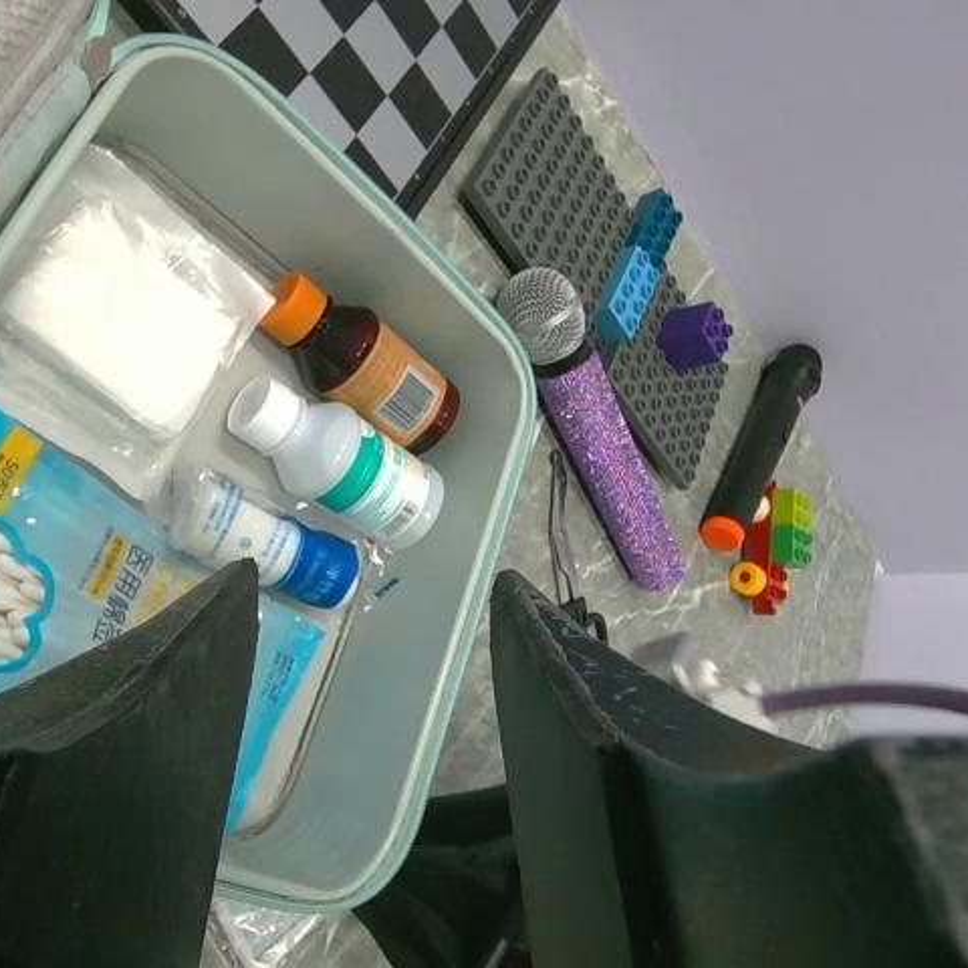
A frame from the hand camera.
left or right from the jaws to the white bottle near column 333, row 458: Left.
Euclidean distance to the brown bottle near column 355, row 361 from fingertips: 21 cm.
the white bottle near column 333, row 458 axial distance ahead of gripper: 14 cm.
